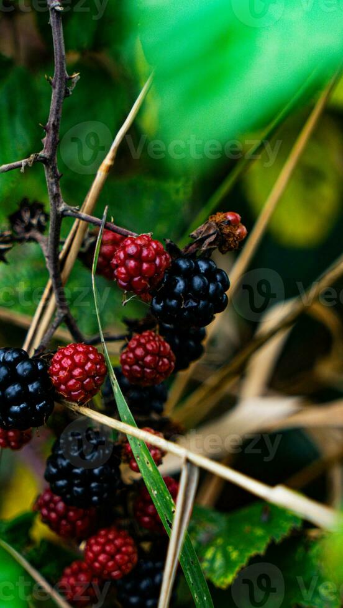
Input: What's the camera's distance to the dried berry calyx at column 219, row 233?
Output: Its depth is about 7.8 inches.
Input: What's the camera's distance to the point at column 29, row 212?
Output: Its depth is about 8.7 inches.
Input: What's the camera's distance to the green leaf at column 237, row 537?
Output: Its depth is about 10.1 inches.
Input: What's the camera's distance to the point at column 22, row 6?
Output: Its depth is about 11.0 inches.
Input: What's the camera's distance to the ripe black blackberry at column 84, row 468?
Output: Its depth is about 7.9 inches.
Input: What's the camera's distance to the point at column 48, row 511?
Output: Its depth is about 8.8 inches.
